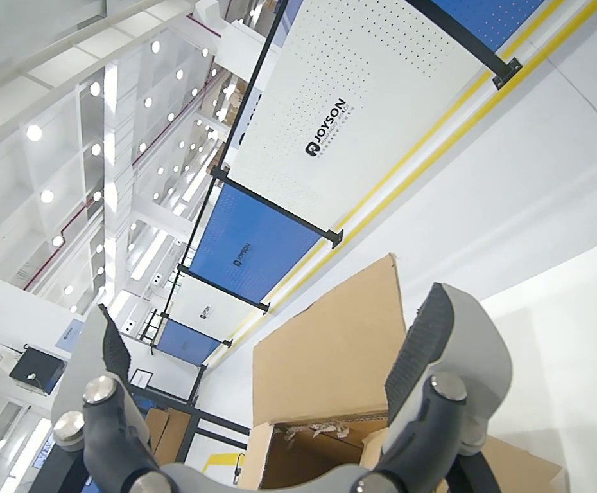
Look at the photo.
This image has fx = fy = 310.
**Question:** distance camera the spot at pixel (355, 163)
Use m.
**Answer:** 2.18m.

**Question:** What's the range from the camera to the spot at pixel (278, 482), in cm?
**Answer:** 36cm.

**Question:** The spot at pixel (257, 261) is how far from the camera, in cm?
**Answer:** 295cm.

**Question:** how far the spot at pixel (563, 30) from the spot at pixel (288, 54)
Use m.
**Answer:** 1.30m.

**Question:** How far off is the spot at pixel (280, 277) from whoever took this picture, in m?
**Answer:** 3.05m.

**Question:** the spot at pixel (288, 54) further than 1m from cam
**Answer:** Yes.

